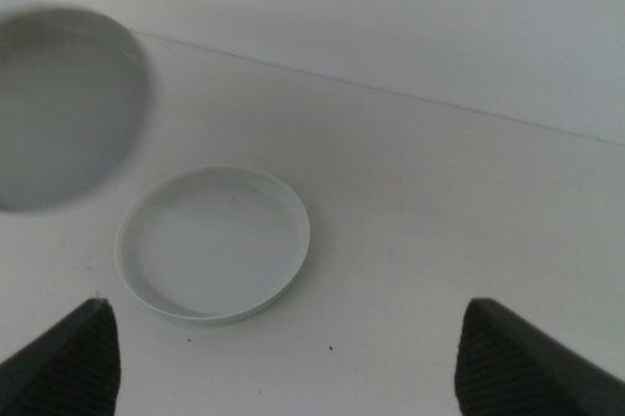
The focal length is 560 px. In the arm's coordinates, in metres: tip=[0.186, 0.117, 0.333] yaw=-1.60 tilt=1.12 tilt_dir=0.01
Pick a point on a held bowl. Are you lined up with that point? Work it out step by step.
Held bowl: pixel (29, 107)
Going straight down, the gripper lands: below the picture
Gap right in the picture ~ -0.197 m
Gap up in the picture ~ 0.284 m
Picture right, in the arm's axes = (cos(yaw), sin(yaw)) = (cos(-1.60), sin(-1.60)) = (-0.029, -1.000)
Picture up, in the arm's axes = (-sin(yaw), cos(yaw)) = (1.000, -0.029)
Move = gap right * picture right + gap up * picture up = -0.197 * (-0.029, -1.000) + 0.284 * (1.000, -0.029) = (0.290, 0.189) m
New position = tip + move = (0.186, 0.117) + (0.290, 0.189) = (0.476, 0.306) m
Distance to move = sqrt(0.290**2 + 0.189**2) = 0.346 m
Lined up (within 0.02 m)? 0.346 >= 0.02, so no
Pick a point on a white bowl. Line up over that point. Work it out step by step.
White bowl: pixel (215, 242)
Going straight down, the gripper lands: below the picture
Gap right in the picture ~ -0.080 m
Gap up in the picture ~ 0.285 m
Picture right, in the arm's axes = (cos(yaw), sin(yaw)) = (cos(-1.60), sin(-1.60)) = (-0.029, -1.000)
Picture up, in the arm's axes = (-sin(yaw), cos(yaw)) = (1.000, -0.029)
Move = gap right * picture right + gap up * picture up = -0.080 * (-0.029, -1.000) + 0.285 * (1.000, -0.029) = (0.287, 0.072) m
New position = tip + move = (0.186, 0.117) + (0.287, 0.072) = (0.473, 0.189) m
Distance to move = sqrt(0.287**2 + 0.072**2) = 0.296 m
Lined up before moving (within 0.02 m)? 0.296 >= 0.02, so no
